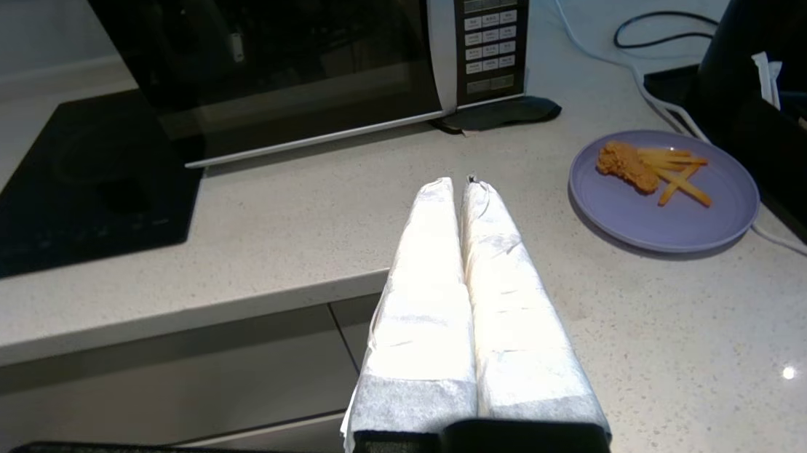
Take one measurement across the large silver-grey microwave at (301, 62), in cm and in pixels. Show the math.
Real span ≈ 48.6 cm
Opposite edges: (125, 62), (525, 62)
Span in pixels = 525 − 125 = 400 px
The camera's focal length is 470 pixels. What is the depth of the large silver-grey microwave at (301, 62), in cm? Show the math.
Depth = focal length × real span ÷ span in pixels = 470 × 48.6 ÷ 400 = 57.1 cm
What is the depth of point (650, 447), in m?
0.381
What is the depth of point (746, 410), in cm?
39.0
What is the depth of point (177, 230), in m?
0.612
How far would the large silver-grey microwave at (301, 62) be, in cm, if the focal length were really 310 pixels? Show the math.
Depth = focal length × real span ÷ span in pixels = 310 × 48.6 ÷ 400 = 37.7 cm
